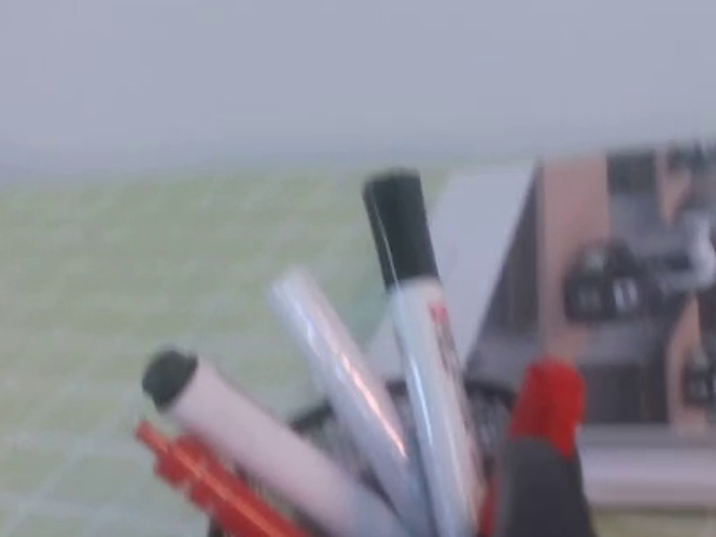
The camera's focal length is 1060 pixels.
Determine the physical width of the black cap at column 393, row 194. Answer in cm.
1.4 cm
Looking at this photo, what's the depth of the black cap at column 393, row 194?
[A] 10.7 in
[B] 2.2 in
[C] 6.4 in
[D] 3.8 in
A
